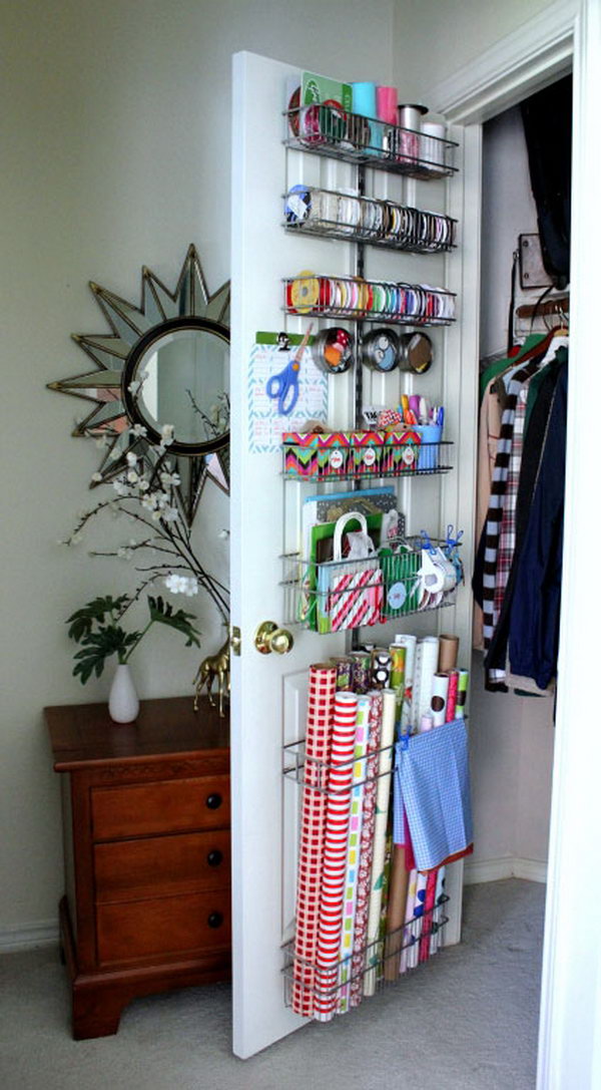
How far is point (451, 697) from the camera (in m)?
2.480
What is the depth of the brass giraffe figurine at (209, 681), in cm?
259.6
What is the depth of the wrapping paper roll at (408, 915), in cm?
246.9
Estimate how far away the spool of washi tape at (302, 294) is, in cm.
211.5
